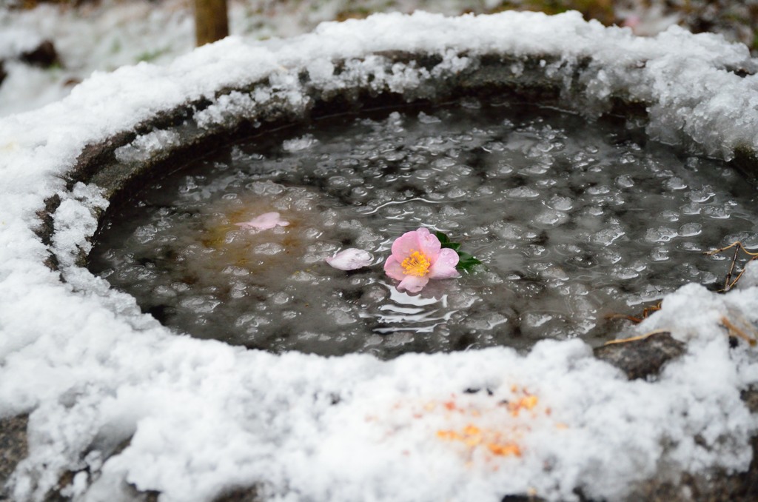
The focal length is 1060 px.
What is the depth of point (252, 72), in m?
1.080
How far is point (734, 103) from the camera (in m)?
0.987
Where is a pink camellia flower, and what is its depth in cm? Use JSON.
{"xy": [420, 260], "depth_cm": 86.9}
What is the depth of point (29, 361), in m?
0.741
